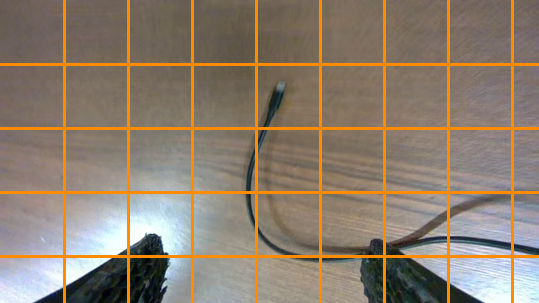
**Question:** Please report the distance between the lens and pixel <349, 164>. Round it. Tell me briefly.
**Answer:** Approximately 9 inches.

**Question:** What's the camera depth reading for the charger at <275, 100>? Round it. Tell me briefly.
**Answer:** Looks like 10 inches.

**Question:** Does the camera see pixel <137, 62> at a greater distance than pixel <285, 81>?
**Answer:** Yes.

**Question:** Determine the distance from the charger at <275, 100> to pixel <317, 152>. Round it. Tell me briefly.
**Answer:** About 2 inches apart.

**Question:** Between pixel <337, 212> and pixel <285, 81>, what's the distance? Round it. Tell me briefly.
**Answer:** approx 5 inches

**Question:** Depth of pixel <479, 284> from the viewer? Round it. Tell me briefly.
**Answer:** The camera is 8 inches from pixel <479, 284>.

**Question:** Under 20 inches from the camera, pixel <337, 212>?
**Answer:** Yes.

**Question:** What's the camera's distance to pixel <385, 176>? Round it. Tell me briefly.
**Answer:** It's roughly 9 inches from the lens.

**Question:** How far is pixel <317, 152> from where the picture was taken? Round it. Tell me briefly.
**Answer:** Looks like 9 inches.

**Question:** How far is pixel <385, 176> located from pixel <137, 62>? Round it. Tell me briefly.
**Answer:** Best guess: 11 inches.

